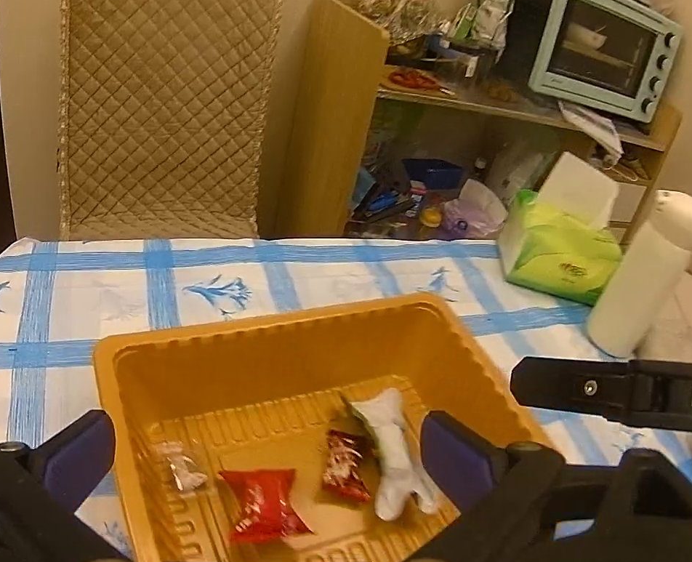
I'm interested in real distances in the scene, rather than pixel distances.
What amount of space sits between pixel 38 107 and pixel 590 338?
1.240 metres

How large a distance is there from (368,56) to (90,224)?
0.666m

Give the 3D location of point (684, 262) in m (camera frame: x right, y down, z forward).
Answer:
(0.350, -0.020, 0.478)

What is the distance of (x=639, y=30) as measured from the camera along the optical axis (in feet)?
3.645

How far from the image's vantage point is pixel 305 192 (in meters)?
1.286

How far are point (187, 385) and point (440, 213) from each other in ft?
3.100

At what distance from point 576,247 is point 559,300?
67 millimetres

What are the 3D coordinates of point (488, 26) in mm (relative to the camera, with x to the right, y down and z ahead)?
(355, -597, 1160)

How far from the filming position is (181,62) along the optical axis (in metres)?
0.973

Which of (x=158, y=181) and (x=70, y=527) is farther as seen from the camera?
(x=158, y=181)

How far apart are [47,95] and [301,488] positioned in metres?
1.160

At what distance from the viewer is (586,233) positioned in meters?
0.586

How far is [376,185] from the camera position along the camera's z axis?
3.752 feet

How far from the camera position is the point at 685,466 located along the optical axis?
0.445 metres

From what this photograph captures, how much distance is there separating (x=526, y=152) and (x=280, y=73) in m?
0.649

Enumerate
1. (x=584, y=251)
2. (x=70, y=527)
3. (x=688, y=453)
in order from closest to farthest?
(x=70, y=527)
(x=688, y=453)
(x=584, y=251)

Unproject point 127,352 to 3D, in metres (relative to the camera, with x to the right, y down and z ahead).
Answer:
(-0.141, 0.047, 0.331)

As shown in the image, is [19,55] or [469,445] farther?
[19,55]

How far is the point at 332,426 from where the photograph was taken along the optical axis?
40.0 cm

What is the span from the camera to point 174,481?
1.080 feet

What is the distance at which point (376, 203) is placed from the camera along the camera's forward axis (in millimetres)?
1139

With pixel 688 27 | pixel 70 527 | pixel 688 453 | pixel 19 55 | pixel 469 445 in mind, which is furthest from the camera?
pixel 688 27

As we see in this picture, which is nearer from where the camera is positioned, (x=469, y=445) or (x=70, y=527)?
(x=70, y=527)
